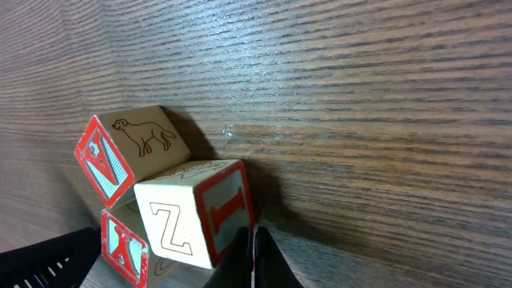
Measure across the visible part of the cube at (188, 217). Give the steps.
True size ≈ 3.9 cm
Edge pixels: (146, 230), (250, 200)
Size in the image = sqrt((250 - 146)^2 + (230 - 200)^2) = 108 px
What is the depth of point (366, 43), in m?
0.073
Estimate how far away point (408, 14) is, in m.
0.066
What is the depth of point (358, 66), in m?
0.075
